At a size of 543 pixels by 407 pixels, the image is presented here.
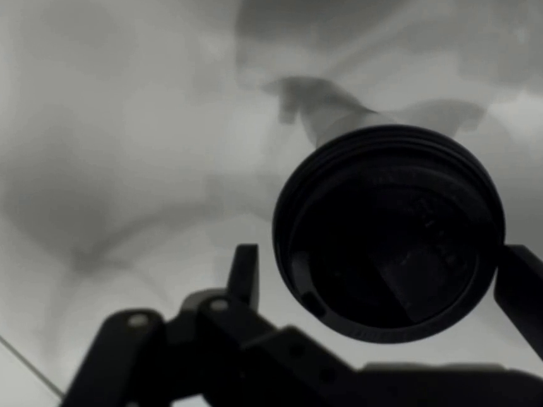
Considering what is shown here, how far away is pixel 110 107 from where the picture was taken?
24.2cm

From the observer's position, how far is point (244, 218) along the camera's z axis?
0.260 metres

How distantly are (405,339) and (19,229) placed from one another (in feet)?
0.744

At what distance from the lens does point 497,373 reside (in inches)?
3.65

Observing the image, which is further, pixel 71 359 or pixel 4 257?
pixel 71 359

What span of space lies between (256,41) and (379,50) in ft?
0.193

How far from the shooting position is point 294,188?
15.5cm

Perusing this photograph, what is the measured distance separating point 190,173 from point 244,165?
29mm

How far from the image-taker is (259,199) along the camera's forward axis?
25.5 cm

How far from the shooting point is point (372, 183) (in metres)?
0.145

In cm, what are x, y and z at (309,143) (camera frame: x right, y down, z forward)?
(2.0, -3.1, 24.0)

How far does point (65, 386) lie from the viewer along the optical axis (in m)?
0.325

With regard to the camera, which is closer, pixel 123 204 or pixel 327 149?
pixel 327 149

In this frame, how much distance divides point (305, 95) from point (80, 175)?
0.131 metres

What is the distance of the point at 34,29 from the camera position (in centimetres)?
23.1

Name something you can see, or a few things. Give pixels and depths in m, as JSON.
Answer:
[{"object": "lid", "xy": [387, 229], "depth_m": 0.151}]

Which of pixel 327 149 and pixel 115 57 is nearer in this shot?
pixel 327 149

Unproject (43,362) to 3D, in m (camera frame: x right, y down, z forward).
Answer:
(-0.154, 0.108, 0.317)
